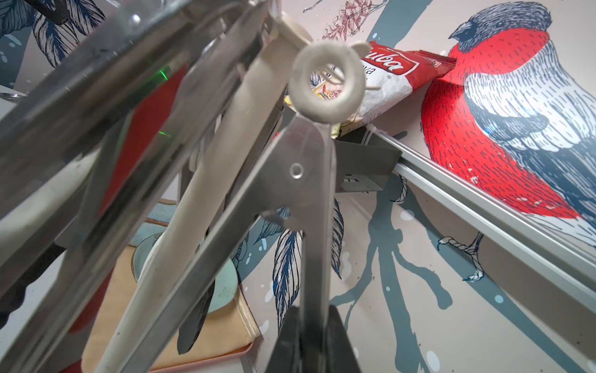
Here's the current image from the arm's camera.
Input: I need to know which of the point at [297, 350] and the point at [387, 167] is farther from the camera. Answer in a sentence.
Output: My answer is the point at [387, 167].
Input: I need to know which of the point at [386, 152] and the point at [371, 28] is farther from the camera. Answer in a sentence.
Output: My answer is the point at [371, 28].
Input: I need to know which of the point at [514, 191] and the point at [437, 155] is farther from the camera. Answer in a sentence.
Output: My answer is the point at [437, 155].
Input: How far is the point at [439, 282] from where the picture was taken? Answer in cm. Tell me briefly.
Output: Close to 30.3 centimeters.
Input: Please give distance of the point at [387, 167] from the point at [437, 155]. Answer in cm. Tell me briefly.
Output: Approximately 9.5 centimeters.
